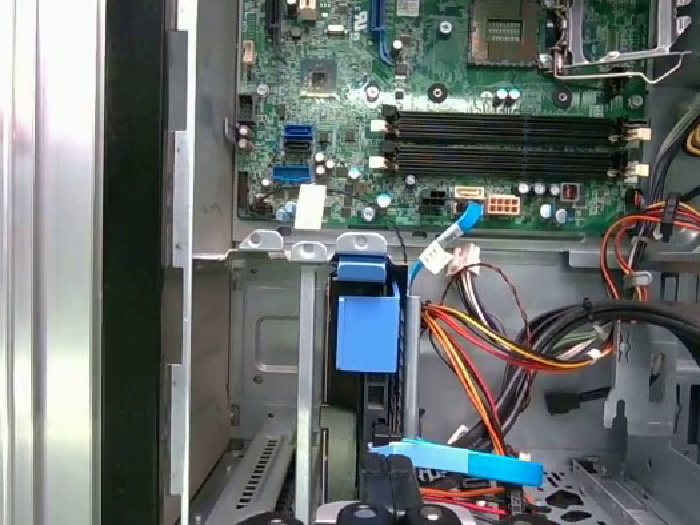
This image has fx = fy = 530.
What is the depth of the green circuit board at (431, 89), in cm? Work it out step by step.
Actual size ≈ 24.7 cm
Edge pixels: (238, 89), (644, 89)
Size in the image = 644 - 238 = 406 px
Depth = focal length · actual size / size in the image = 530 · 24.7 / 406 = 32.2 cm
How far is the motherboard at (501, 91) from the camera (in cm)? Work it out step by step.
Actual size ≈ 24.8 cm
Edge pixels: (238, 91), (646, 91)
Size in the image = 646 - 238 = 408 px
Depth = focal length · actual size / size in the image = 530 · 24.8 / 408 = 32.2 cm
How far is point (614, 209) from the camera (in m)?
0.320
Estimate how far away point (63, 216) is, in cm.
34.4
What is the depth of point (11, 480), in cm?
35.3
